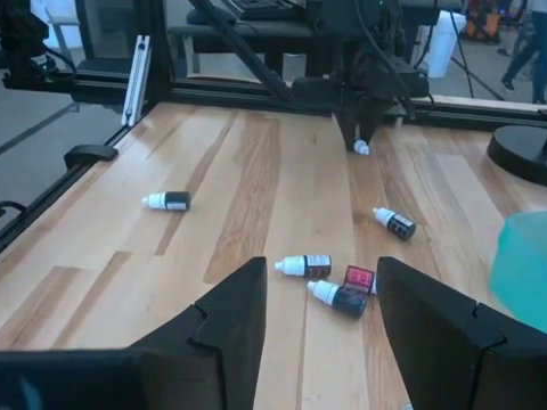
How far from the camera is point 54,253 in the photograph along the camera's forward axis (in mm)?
339

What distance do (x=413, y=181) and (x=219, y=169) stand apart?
249mm

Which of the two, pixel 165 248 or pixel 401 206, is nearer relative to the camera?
pixel 165 248

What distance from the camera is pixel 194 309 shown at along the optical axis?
73 mm

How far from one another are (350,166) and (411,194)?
3.58 inches

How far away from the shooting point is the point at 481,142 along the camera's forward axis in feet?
1.910

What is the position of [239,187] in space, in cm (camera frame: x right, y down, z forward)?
(-3.9, -2.1, 44.4)

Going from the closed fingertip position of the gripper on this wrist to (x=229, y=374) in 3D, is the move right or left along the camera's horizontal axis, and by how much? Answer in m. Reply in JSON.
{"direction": "left", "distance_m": 0.022}

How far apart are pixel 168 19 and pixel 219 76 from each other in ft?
0.493

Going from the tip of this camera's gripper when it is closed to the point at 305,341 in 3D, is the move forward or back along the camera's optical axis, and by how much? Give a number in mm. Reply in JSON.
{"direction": "forward", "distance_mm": 165}

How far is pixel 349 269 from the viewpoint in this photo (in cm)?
31.2

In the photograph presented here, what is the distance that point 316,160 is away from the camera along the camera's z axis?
507 mm

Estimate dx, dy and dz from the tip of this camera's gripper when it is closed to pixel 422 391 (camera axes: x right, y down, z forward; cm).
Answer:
(1.7, 2.1, -3.2)

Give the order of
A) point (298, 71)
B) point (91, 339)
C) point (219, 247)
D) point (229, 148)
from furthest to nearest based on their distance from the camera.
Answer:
point (298, 71)
point (229, 148)
point (219, 247)
point (91, 339)

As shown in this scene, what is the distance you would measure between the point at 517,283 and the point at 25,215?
459 millimetres

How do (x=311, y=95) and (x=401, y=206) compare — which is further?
(x=311, y=95)

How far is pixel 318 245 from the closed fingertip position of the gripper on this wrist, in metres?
0.257

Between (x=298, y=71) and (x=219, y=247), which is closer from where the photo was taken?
(x=219, y=247)

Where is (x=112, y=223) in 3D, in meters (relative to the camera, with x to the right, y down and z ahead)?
(-0.161, 0.019, 0.377)

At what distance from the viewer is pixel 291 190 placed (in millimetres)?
441

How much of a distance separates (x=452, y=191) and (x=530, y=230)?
0.488 ft

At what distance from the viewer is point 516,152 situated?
0.498m

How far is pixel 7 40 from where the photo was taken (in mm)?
639

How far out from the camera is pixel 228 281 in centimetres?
8.8

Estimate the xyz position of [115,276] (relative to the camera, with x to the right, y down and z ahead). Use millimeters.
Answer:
(-134, 61, 319)

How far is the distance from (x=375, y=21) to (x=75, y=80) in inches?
21.93

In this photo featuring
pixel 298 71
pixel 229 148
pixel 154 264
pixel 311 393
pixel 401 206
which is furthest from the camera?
pixel 298 71
